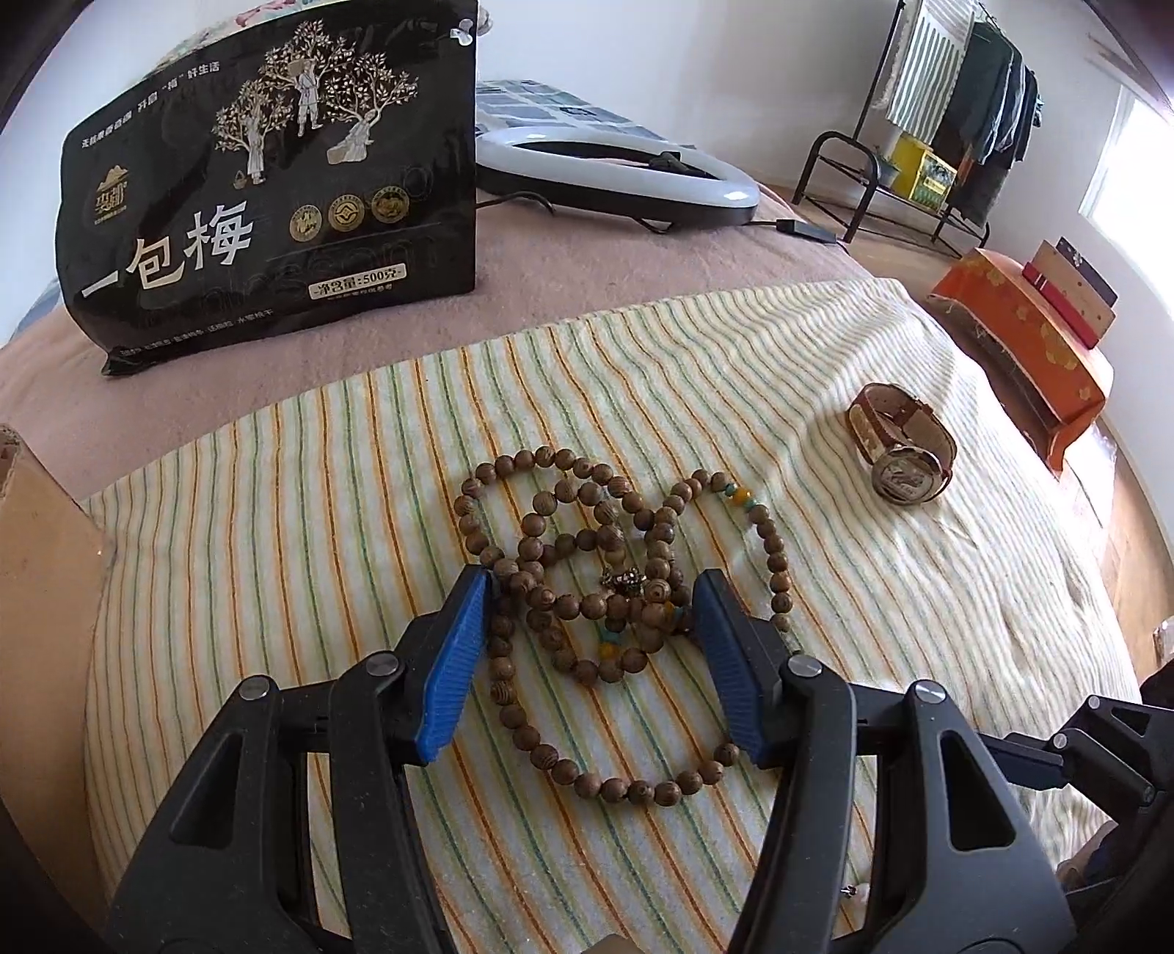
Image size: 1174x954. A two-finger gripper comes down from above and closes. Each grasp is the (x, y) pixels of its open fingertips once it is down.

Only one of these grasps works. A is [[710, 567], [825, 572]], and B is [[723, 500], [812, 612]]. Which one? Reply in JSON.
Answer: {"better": "A", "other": "slips"}

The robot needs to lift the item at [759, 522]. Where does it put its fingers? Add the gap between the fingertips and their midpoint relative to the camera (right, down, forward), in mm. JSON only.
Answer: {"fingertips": [[720, 567], [813, 553]], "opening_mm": 37, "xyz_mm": [58, 31, 134]}

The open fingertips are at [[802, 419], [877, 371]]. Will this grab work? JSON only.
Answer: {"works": false, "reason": "slips"}

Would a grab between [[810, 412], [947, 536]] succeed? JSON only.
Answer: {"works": false, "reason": "slips"}

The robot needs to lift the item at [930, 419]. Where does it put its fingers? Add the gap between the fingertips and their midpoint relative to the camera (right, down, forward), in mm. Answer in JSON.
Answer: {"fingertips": [[842, 380], [954, 504]], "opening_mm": 82, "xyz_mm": [146, -10, 175]}

